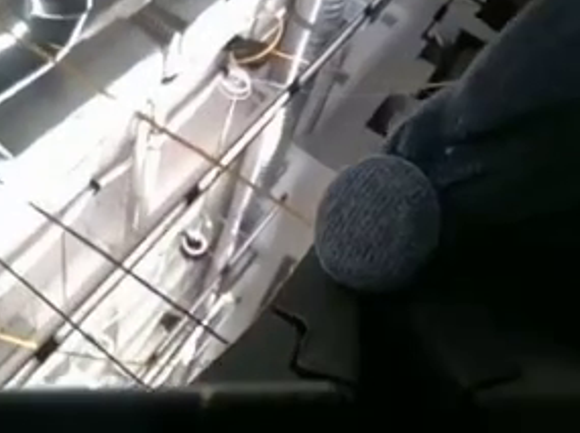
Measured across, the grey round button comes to 0.6 inches.
